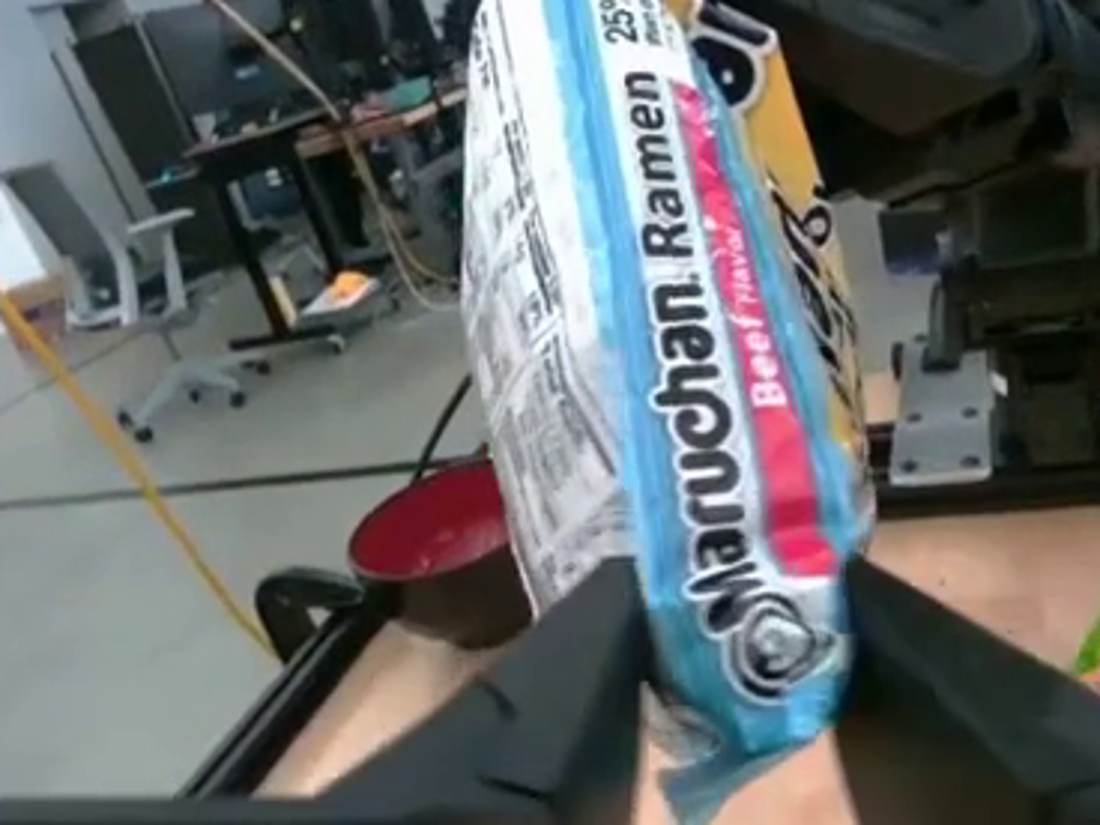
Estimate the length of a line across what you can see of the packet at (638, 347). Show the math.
Actual span: about 4.8 cm
Opposite edges: (476, 385), (843, 301)
Apparent span = sqrt((843 - 476)^2 + (385 - 301)^2) = 376 px
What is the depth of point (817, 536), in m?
0.096
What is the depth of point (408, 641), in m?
0.519
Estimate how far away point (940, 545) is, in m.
0.467
